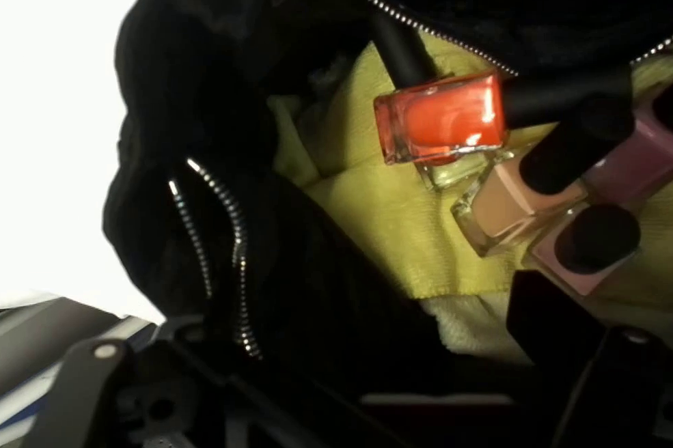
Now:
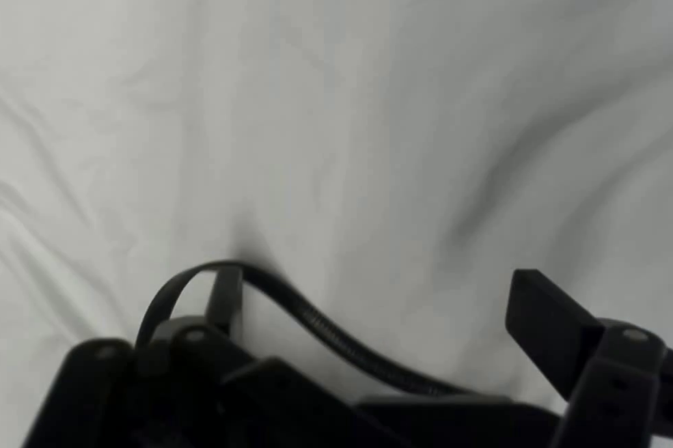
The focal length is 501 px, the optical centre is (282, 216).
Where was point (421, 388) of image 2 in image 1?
out of view
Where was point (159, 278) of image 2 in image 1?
out of view
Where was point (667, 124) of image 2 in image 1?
out of view
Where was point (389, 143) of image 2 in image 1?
out of view
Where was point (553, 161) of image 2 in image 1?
out of view
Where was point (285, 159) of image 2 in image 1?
out of view
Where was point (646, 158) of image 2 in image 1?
out of view
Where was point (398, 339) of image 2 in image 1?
out of view
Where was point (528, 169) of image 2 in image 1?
out of view
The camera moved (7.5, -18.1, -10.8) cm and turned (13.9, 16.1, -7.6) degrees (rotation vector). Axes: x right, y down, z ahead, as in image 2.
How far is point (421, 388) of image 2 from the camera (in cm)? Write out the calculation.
Match in image 1: out of view, so can't triangulate
Depth ≈ 31.5 cm
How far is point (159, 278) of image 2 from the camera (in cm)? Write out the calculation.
Match in image 1: out of view, so can't triangulate
Depth ≈ 35.9 cm
